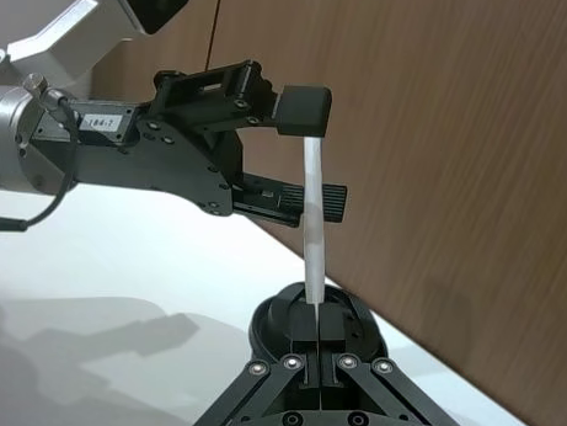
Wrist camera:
At what distance from the camera does the spot at (300, 97) appear in cm?
19.8 cm.

Is the spot at (488, 309) less than 20 cm out from the lens? (Y/N)
N.

what depth is the spot at (279, 350) at
Report lengths in cm.
27.8 cm.

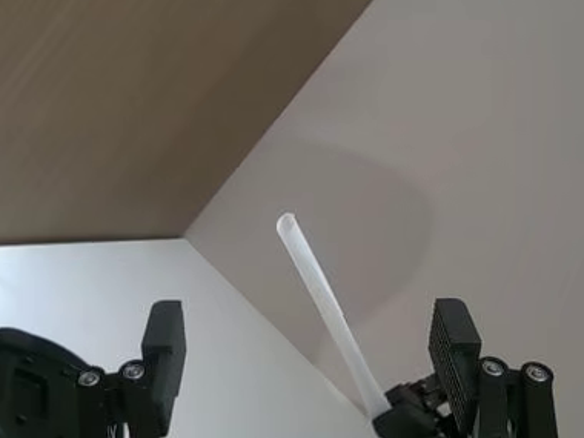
At what distance from the camera does the spot at (395, 37) appear in cm?
74.6 cm.

Is the spot at (383, 282) less than 50 cm out from the lens? (Y/N)
N.

what depth is the spot at (83, 223) at
Report lengths in cm.
60.7 cm.

